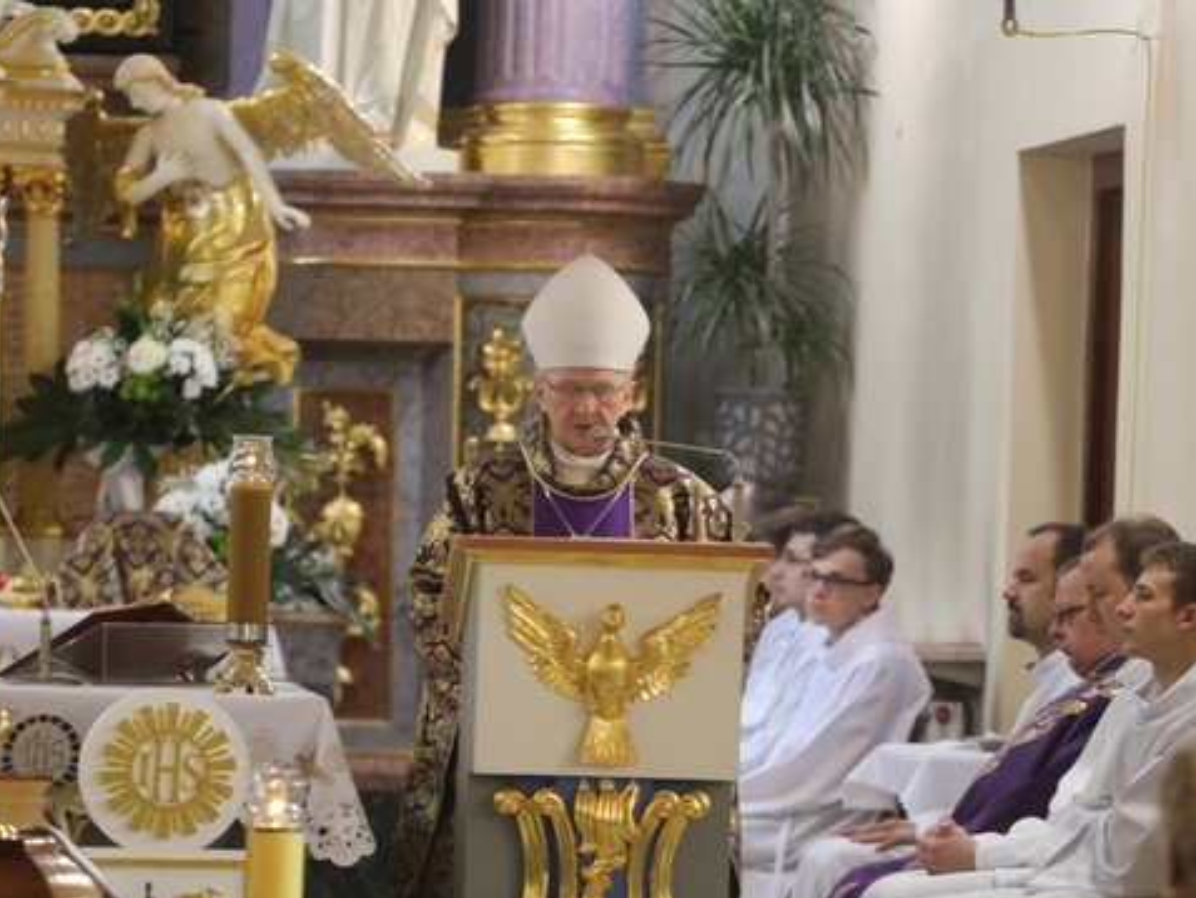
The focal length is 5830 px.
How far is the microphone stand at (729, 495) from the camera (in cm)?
1145.9
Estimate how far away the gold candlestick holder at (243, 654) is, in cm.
1153.7
